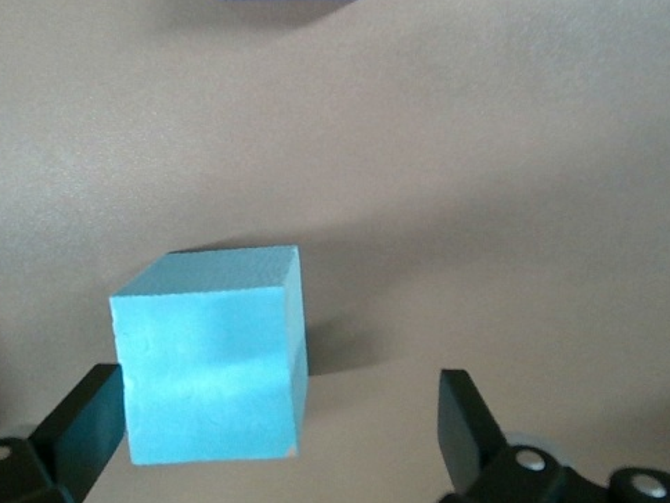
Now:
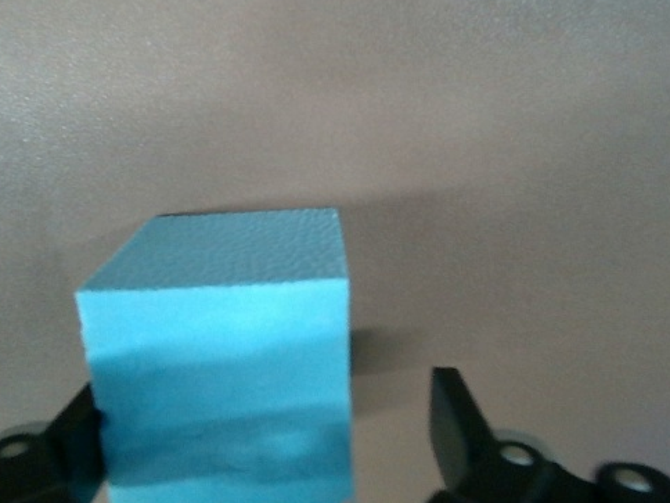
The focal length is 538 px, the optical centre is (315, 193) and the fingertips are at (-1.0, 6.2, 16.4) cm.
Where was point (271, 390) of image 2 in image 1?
[236, 365]
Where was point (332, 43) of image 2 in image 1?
[289, 125]
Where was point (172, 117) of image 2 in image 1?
[181, 185]
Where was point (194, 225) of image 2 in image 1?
[193, 258]
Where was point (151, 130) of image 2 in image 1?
[167, 196]
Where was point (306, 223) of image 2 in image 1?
[271, 255]
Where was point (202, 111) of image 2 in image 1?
[202, 180]
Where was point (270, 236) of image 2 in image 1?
[243, 263]
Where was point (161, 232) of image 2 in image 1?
[169, 262]
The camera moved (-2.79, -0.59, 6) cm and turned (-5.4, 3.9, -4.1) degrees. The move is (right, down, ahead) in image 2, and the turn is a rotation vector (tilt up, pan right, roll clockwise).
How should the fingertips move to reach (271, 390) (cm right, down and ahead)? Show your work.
Match in image 1: (236, 365)
Lens distortion: small
Corrected for the turn = (236, 365) rotated by (5.4, -3.9, 4.1) degrees = (190, 305)
Disparity in y = 305 - 390 = -85 px
Pixels from centre = 305 - 193 = 112 px
Depth = (focal length * move down - pixels from centre * move ahead) / disparity = (538 * (-0.59) - 112 * 6) / (-85) = (-317.42 - 672) / (-85) = -989.42 / (-85) = 11.6 cm
Right of the camera = (x - centre x) * depth / focal length = (271 - 315) * 11.6 / 538 = -0.9 cm
Down from the camera = (y - centre y) * depth / focal length = (390 - 193) * 11.6 / 538 = 4.2 cm
Offset = (right, down, depth) - fingertips = (-0.9, 4.2, 11.6) - (-1.0, 6.2, 16.4) = (0.1, -2.0, -4.8) cm
Between the fingers? no
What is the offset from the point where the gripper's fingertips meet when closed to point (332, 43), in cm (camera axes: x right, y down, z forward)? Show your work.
Match in image 1: (289, 125)
Lens distortion: small
Corrected for the turn = (289, 125) rotated by (5.4, -3.9, 4.1) degrees = (258, 69)
Disparity in x = 258 - 332 = -74 px
Pixels from centre = 258 - 315 = -57 px
Depth = (focal length * move right - pixels from centre * move ahead) / disparity = (538 * (-2.79) - (-57) * 6) / (-74) = (-1501.02 - (-342)) / (-74) = -1159.02 / (-74) = 15.7 cm
Right of the camera = (x - centre x) * depth / focal length = (332 - 315) * 15.7 / 538 = 0.5 cm
Down from the camera = (y - centre y) * depth / focal length = (43 - 193) * 15.7 / 538 = -4.4 cm
Offset = (right, down, depth) - fingertips = (0.5, -4.4, 15.7) - (-1.0, 6.2, 16.4) = (1.5, -10.6, -0.7) cm
Between the fingers? no
